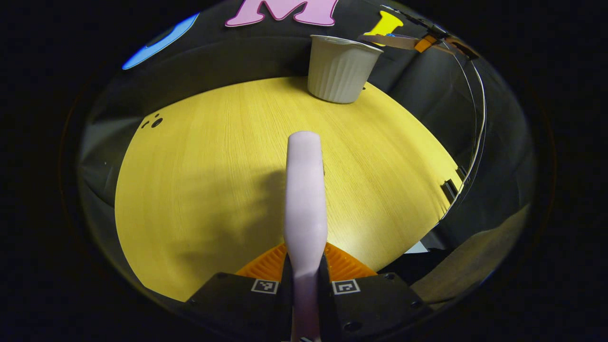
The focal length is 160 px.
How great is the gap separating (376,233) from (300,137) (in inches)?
7.89

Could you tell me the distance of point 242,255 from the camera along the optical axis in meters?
0.170

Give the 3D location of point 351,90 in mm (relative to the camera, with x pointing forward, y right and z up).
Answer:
(344, 132, 260)

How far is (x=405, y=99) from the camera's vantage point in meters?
0.534

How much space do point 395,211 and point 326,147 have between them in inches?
7.51

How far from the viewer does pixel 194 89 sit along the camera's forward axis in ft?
1.108

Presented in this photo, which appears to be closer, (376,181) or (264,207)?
(264,207)

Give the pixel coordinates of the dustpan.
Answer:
[392, 42]

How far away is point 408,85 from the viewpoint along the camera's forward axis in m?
0.471

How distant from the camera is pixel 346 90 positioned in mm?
340

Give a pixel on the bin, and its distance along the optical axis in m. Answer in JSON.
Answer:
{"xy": [341, 69], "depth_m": 0.281}

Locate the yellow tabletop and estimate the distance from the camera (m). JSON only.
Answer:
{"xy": [199, 166], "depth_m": 0.236}

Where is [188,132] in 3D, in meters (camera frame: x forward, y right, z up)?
(0.278, -0.278, 0.115)

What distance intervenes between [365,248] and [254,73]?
61.8cm

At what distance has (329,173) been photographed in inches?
10.16

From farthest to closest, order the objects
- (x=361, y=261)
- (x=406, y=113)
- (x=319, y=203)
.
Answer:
(x=406, y=113)
(x=361, y=261)
(x=319, y=203)

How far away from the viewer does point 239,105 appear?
34.5cm

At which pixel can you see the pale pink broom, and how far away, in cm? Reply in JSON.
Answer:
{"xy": [305, 190], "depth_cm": 11.7}

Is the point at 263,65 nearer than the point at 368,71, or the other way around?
the point at 368,71

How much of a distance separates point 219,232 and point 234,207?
0.052m

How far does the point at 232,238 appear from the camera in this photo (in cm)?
18.2
